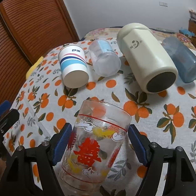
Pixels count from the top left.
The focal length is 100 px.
The image puts the striped paper cup at (73, 65) at a depth of 6.4 inches.
The camera sees the cream tumbler at (146, 58) at a depth of 4.5 inches.
From the viewpoint of this photo, point (41, 80) is 10.5 inches away.
Seen from the camera, of point (148, 62) and point (91, 68) the further one is point (91, 68).
